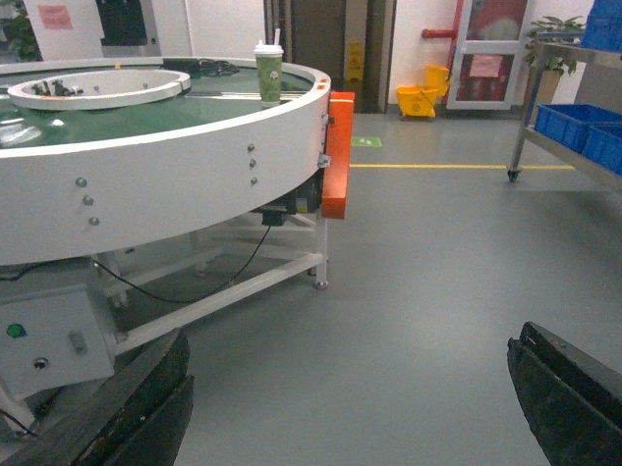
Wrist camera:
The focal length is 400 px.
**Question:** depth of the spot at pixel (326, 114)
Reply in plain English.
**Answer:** The estimated depth of the spot at pixel (326, 114) from the camera is 1.35 m.

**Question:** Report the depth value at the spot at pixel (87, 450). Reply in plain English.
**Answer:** The camera's distance to the spot at pixel (87, 450) comes out to 0.07 m.

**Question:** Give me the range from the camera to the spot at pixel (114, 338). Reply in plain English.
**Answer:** From the lens, the spot at pixel (114, 338) is about 1.20 m away.

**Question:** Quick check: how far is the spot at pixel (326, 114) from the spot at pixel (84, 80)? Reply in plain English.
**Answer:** The vector from the spot at pixel (326, 114) to the spot at pixel (84, 80) has a length of 1.11 m.

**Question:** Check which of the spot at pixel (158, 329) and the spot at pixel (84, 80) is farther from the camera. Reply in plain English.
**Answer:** From the camera's viewpoint, the farther of the spot at pixel (158, 329) and the spot at pixel (84, 80) is the spot at pixel (84, 80).

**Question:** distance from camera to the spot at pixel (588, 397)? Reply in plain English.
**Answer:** The spot at pixel (588, 397) appears at a camera distance of 0.08 m.

